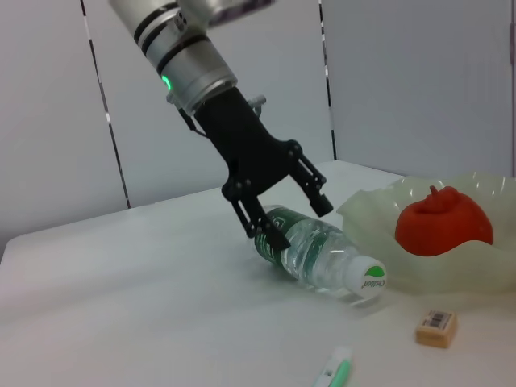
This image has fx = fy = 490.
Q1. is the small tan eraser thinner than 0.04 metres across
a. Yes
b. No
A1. a.

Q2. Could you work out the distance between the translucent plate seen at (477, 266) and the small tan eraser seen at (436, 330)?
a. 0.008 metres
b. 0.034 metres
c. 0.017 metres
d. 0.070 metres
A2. d.

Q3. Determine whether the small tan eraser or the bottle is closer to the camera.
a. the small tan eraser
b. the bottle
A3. a.

